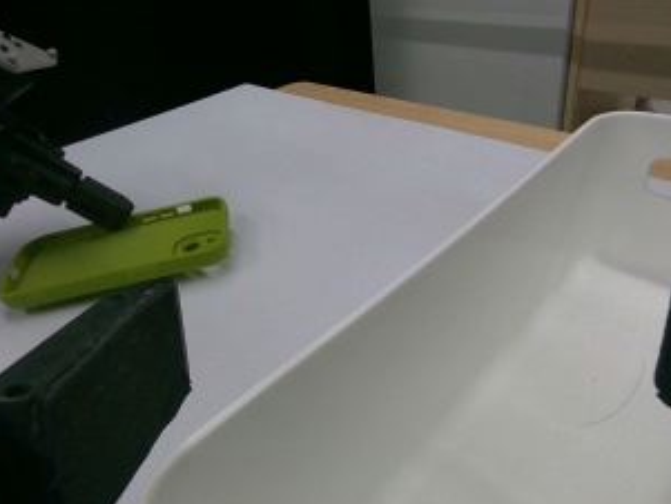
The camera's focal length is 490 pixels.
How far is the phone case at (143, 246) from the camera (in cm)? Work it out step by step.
Actual size: about 15.3 cm
Opposite edges: (0, 280), (226, 227)
Size in pixels = sqrt((226 - 0)^2 + (280 - 227)^2) = 232 px
Distance = focal length * actual size / size in pixels = 490 * 15.3 / 232 = 32.3 cm
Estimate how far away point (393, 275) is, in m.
0.313
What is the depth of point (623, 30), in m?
1.288
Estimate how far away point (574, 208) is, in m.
0.263
